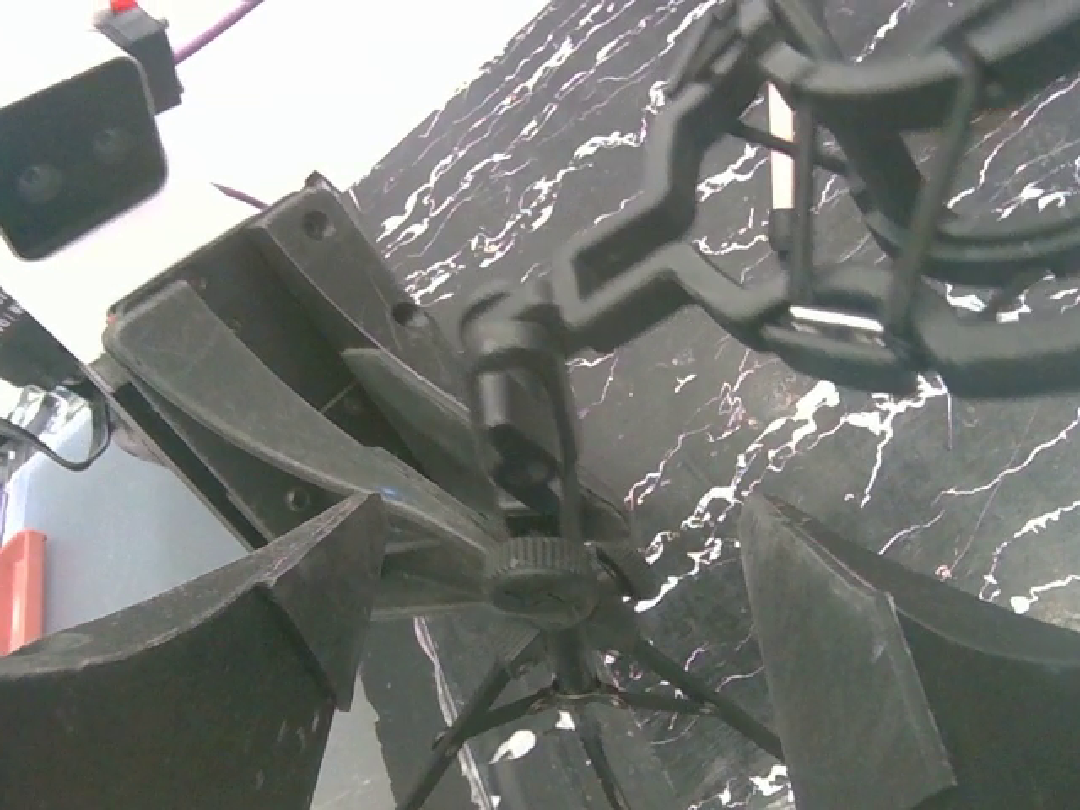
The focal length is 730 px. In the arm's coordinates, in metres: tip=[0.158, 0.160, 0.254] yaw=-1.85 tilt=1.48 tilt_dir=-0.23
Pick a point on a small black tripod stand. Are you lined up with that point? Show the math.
Small black tripod stand: pixel (557, 586)
Where the gripper would land if lowered vertically: (562, 506)
Offset right in the image ≈ -0.003 m
Offset up in the image ≈ -0.015 m
Image right, in the arm's axes = (cos(yaw), sin(yaw)) = (cos(-1.85), sin(-1.85)) = (-0.276, -0.961)
Image up, in the arm's axes = (-sin(yaw), cos(yaw)) = (0.961, -0.276)
Move = offset right * image right + offset up * image up = -0.003 * (-0.276, -0.961) + (-0.015) * (0.961, -0.276) = (-0.014, 0.007) m
Goal = tip + move = (0.158, 0.160) + (-0.014, 0.007) = (0.144, 0.167) m
Distance to move = sqrt((-0.014)^2 + 0.007^2) = 0.016 m
Lined up (within 0.02 m)? 0.016 < 0.02, so yes
